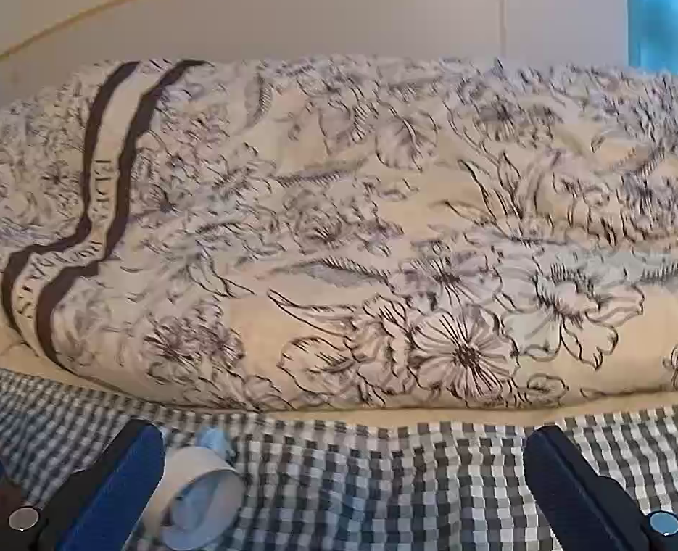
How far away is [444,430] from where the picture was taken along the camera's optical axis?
0.339m

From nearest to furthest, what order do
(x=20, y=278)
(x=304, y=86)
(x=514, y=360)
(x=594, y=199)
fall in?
(x=514, y=360) < (x=594, y=199) < (x=20, y=278) < (x=304, y=86)

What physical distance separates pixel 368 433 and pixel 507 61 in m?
0.600

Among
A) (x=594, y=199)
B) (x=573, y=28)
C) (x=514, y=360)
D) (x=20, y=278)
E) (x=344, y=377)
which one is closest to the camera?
(x=514, y=360)

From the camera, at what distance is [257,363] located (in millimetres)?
381

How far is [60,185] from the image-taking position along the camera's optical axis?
0.672 metres

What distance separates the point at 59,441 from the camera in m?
0.376

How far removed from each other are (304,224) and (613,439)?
0.398m

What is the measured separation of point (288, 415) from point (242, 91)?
508 mm

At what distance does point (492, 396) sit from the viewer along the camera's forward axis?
0.344 m

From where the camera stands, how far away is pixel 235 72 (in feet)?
2.266

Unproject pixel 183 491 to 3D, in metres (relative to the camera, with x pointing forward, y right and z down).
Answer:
(0.259, -0.104, 0.142)

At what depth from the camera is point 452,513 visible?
0.892 feet

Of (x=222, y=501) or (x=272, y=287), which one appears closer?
(x=222, y=501)

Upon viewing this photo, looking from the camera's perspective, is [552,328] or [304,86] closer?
[552,328]

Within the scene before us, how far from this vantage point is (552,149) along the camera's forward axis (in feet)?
1.566

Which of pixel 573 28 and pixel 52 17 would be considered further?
pixel 52 17

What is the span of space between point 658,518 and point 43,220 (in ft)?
2.766

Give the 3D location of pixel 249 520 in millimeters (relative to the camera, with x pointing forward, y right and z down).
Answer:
(299, -69, 185)

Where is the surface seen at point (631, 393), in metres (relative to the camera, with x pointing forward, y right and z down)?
(0.327, 0.261, 0.102)

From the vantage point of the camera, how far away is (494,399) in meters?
0.345

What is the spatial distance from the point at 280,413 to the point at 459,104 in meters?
0.440

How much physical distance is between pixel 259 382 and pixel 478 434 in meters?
0.192
